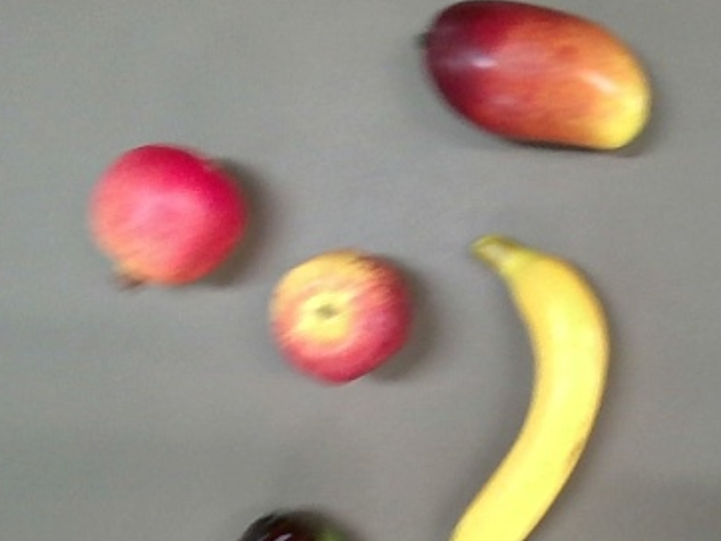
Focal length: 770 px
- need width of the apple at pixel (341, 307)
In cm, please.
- Probably around 7.5 centimeters.
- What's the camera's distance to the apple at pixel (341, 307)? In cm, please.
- 40.3 centimeters, roughly.
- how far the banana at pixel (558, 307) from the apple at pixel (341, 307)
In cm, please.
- approx 11.4 centimeters
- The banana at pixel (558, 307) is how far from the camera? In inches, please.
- Approximately 16.2 inches.
